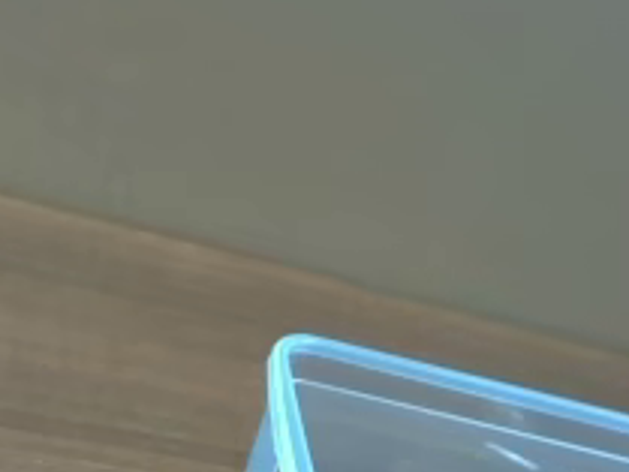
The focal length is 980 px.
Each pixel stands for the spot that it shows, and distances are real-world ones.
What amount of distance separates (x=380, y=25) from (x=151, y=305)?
0.705 feet

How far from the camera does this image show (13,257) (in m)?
0.524

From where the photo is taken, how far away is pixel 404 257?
669 millimetres

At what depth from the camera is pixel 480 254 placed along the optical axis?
0.678 meters

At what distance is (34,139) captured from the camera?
0.588m

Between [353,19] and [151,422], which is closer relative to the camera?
[151,422]

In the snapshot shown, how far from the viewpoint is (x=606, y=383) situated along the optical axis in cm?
66.5

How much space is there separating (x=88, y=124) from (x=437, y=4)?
21.6cm

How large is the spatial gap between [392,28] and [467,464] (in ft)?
1.038

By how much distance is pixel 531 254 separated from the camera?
0.685 m

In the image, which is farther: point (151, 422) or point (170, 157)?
point (170, 157)

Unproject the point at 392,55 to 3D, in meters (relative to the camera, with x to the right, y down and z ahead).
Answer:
(0.043, -0.106, 0.610)

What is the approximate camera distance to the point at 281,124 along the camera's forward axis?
0.614m

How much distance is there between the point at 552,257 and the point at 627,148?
0.082m

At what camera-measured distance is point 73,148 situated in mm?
594

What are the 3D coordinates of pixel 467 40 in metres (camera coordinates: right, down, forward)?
(0.087, -0.114, 0.616)

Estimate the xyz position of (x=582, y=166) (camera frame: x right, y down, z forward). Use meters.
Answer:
(0.165, -0.042, 0.664)

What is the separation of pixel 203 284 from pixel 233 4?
0.163m

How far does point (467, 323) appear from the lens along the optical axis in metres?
0.677

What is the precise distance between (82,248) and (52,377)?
0.474 ft
